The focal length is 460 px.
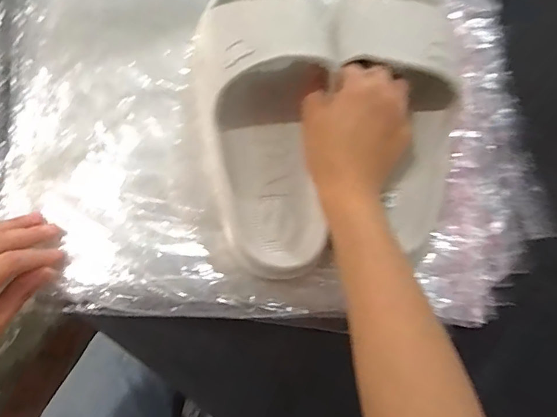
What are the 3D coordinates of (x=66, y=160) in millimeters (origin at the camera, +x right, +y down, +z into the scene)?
(-175, -40, 357)

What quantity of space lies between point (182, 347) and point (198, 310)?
49 millimetres

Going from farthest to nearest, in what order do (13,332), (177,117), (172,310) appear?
1. (13,332)
2. (177,117)
3. (172,310)

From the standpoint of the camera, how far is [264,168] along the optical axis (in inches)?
14.97

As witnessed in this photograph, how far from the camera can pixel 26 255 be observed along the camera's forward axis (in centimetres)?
29.6

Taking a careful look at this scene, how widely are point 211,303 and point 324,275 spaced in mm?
92

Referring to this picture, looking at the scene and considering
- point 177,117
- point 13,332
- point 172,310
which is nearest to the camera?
point 172,310

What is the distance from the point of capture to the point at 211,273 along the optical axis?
1.167 feet

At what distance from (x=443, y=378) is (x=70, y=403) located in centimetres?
46.6

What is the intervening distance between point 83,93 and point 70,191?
8.7cm

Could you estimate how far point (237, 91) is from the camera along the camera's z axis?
1.313 feet

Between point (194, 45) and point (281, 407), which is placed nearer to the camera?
point (281, 407)

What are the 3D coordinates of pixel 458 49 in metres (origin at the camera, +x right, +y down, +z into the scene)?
(0.150, -0.135, 0.447)

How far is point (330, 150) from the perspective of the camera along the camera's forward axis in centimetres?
35.3

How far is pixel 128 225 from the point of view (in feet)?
1.16

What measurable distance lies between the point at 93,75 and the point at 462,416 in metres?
0.36

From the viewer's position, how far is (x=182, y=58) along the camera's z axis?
40.5 centimetres

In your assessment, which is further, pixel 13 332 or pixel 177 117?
pixel 13 332

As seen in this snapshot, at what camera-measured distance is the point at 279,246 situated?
14.23 inches

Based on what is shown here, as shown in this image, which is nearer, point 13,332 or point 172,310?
point 172,310

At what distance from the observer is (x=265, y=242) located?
358 mm

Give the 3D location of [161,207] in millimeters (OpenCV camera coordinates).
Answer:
(-97, -1, 366)

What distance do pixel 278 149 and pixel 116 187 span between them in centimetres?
13.7
